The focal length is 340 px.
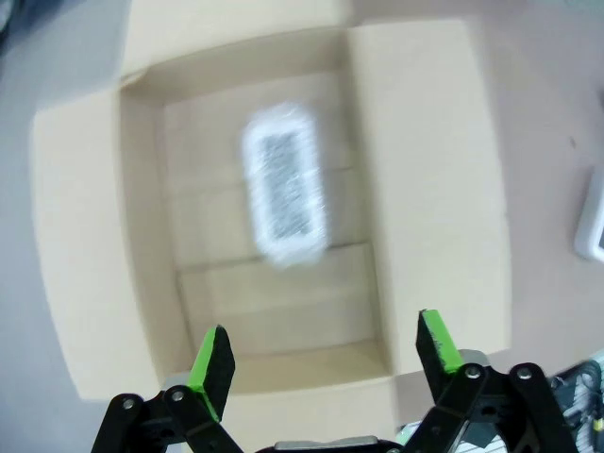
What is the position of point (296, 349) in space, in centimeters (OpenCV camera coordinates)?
(-0.5, 15.5, 42.4)

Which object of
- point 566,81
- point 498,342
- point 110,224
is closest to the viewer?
point 498,342

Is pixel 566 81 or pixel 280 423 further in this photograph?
pixel 566 81

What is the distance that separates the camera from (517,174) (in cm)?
38.7

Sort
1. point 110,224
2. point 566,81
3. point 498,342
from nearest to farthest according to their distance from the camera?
1. point 498,342
2. point 110,224
3. point 566,81

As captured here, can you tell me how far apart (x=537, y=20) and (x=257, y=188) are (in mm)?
496

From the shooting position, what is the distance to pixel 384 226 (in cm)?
30.1

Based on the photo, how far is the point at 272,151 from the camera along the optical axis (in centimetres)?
35.3

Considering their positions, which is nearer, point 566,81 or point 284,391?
point 284,391

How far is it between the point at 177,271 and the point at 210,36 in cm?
29.0

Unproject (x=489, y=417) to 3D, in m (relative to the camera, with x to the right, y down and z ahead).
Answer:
(0.061, 0.060, 0.086)

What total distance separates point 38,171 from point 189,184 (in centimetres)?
19.5

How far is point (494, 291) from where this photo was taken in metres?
0.29

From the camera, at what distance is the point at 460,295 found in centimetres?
29.6

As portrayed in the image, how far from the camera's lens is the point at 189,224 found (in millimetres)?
422

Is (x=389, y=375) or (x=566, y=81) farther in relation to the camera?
(x=566, y=81)

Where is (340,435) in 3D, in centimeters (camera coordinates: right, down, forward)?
(4.2, 21.6, 31.2)

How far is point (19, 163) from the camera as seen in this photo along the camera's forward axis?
0.45 metres

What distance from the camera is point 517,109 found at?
37.8 cm

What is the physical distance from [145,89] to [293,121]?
0.18 m

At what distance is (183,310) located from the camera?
426 millimetres

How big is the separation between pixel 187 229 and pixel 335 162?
0.20 m

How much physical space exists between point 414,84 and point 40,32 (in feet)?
2.19
